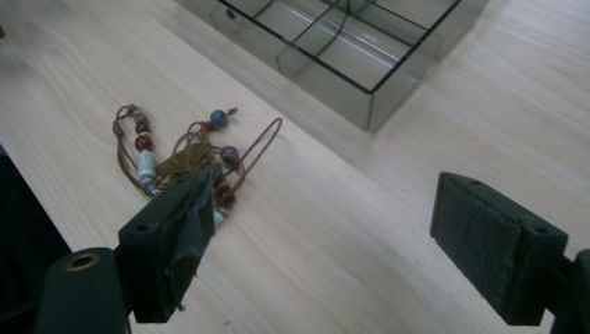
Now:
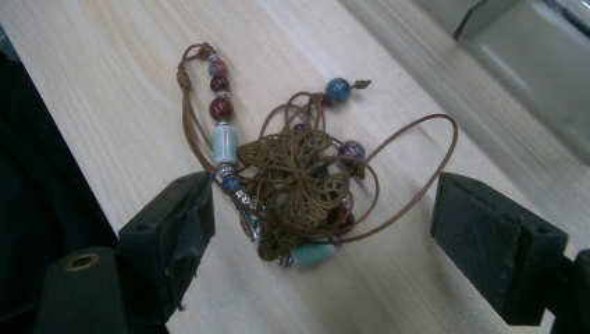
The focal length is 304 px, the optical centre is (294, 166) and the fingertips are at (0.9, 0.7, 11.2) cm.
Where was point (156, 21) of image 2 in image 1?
[99, 98]
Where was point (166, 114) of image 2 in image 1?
[107, 156]
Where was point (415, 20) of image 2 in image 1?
[266, 70]
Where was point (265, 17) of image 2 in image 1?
[172, 83]
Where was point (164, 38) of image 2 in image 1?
[105, 107]
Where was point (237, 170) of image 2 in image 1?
[157, 181]
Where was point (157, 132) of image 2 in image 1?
[100, 168]
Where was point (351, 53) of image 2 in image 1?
[228, 95]
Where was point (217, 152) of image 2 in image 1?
[140, 169]
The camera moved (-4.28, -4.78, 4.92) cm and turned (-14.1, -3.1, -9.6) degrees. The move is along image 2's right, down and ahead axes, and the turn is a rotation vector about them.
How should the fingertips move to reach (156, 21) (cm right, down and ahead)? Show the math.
Match in image 1: (99, 98)
Lens distortion: small
Without the rotation = (99, 98) rotated by (14.1, 3.1, 9.6) degrees = (124, -17)
Parallax in y = -17 - 21 = -38 px
Pixels from centre = -17 - 166 = -183 px
Depth = (focal length * move down - pixels from centre * move ahead) / parallax = (304 * (-4.78) - (-183) * 4.92) / (-38) = (-1453.12 - (-900.36)) / (-38) = -552.76 / (-38) = 14.5 cm
Right of the camera = (x - centre x) * depth / focal length = (156 - 294) * 14.5 / 304 = -6.6 cm
Down from the camera = (y - centre y) * depth / focal length = (21 - 166) * 14.5 / 304 = -6.9 cm
Offset = (right, down, depth) - fingertips = (-6.6, -6.9, 14.5) - (0.9, 0.7, 11.2) = (-7.5, -7.6, 3.3) cm
Would the fingertips close on that exact spot? no
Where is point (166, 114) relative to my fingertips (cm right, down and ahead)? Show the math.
Match in image 1: (107, 156)
Lens distortion: small
Without the rotation = (107, 156) rotated by (14.1, 3.1, 9.6) degrees = (131, 50)
Parallax in y = 50 - 114 = -64 px
Pixels from centre = 50 - 166 = -116 px
Depth = (focal length * move down - pixels from centre * move ahead) / parallax = (304 * (-4.78) - (-116) * 4.92) / (-64) = (-1453.12 - (-570.72)) / (-64) = -882.4 / (-64) = 13.8 cm
Right of the camera = (x - centre x) * depth / focal length = (166 - 294) * 13.8 / 304 = -5.8 cm
Down from the camera = (y - centre y) * depth / focal length = (114 - 166) * 13.8 / 304 = -2.4 cm
Offset = (right, down, depth) - fingertips = (-5.8, -2.4, 13.8) - (0.9, 0.7, 11.2) = (-6.7, -3.1, 2.6) cm
Would the fingertips close on that exact spot? no
